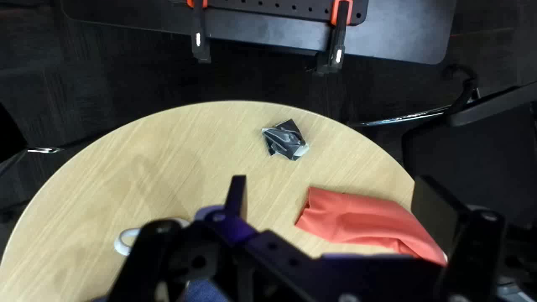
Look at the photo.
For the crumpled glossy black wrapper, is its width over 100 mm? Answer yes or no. No
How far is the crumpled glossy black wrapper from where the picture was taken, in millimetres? 540 mm
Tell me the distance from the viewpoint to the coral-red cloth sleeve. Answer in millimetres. 589 mm
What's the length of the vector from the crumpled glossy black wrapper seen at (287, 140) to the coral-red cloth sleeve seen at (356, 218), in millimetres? 206 mm
